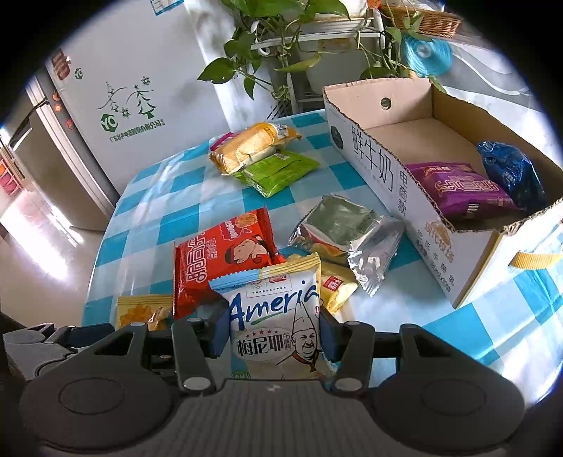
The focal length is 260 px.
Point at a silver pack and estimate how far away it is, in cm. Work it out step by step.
Pixel: (345, 232)
Edge pixels: (311, 210), (391, 262)
Apparent span = √((391 - 311)² + (262 - 210)²) = 95 px
Physical span ≈ 8.2 cm
Depth = focal length × physical span / apparent span = 260 × 8.2 / 95 = 22.4 cm
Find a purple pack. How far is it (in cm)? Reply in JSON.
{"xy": [457, 188], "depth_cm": 17.3}
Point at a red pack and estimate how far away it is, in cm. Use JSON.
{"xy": [225, 253], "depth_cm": 21.4}
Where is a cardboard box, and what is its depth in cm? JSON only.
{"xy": [387, 176], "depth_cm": 21.4}
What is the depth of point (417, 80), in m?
0.29
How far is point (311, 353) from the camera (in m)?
0.12
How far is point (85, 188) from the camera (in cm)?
68.3
